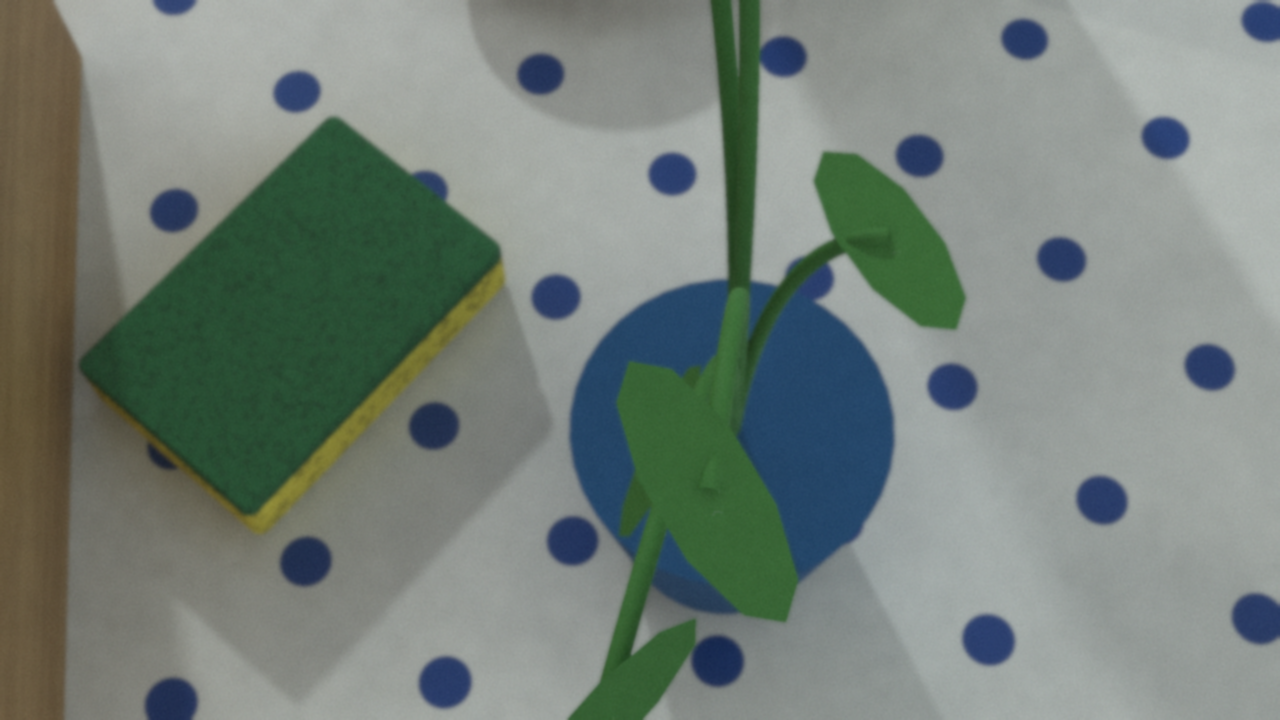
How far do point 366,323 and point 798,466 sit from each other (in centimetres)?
14.6

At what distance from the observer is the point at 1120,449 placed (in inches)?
24.47

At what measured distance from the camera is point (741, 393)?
1.675ft

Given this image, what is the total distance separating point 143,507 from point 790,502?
0.664ft

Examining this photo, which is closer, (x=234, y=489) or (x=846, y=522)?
(x=846, y=522)

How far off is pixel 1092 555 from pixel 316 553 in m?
0.227

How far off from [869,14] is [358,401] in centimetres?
21.2

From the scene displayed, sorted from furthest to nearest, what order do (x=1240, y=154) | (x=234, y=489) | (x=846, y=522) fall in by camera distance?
(x=1240, y=154) → (x=234, y=489) → (x=846, y=522)

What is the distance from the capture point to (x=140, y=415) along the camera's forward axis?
0.602 meters

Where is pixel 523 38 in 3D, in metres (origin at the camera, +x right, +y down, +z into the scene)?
(-0.038, -0.104, 0.675)

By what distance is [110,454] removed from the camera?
0.624m

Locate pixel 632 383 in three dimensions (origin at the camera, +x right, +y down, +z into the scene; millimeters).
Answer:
(-1, 4, 344)

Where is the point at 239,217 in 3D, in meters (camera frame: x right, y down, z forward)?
(-0.120, -0.043, 0.625)

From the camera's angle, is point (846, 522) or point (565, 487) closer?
point (846, 522)

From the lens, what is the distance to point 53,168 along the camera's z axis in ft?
2.058

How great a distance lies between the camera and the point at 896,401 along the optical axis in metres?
0.628

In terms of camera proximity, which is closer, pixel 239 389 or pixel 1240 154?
pixel 239 389

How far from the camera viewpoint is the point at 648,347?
55.2 cm

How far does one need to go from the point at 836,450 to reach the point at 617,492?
0.058 metres

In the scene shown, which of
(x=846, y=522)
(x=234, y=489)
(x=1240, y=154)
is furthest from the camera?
(x=1240, y=154)

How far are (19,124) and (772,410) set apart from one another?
0.755ft

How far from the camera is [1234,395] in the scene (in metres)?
0.628

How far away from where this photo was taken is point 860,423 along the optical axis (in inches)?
21.42
